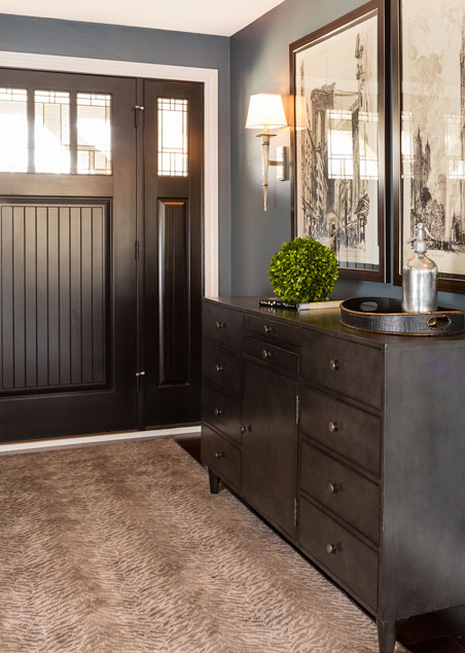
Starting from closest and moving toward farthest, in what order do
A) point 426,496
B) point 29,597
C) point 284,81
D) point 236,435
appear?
point 426,496, point 29,597, point 236,435, point 284,81

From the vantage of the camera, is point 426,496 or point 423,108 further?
point 423,108

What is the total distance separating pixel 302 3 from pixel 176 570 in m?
2.68

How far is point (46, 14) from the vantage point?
13.7 feet

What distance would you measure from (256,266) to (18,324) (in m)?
1.42

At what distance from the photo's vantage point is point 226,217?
473cm

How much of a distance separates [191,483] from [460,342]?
202cm

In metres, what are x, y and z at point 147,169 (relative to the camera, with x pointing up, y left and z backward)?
(0.96, 0.52, -4.55)

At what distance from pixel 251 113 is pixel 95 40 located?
3.93 feet

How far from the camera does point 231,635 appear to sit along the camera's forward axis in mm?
2402

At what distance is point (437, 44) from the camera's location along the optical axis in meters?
2.62

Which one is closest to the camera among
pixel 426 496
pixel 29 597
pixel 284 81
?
pixel 426 496

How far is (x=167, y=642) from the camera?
2367 millimetres

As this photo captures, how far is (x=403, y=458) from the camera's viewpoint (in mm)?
2141

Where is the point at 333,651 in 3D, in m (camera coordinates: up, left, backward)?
(-0.96, -0.30, -2.29)

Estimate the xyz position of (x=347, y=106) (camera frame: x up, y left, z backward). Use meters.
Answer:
(0.97, -0.51, -3.25)

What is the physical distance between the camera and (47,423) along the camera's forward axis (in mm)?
4529

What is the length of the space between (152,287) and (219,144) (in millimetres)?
989

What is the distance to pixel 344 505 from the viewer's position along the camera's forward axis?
7.80ft

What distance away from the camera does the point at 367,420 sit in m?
2.21

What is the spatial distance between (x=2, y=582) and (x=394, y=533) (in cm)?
145

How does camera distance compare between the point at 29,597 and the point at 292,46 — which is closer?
the point at 29,597

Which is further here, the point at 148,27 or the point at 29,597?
the point at 148,27
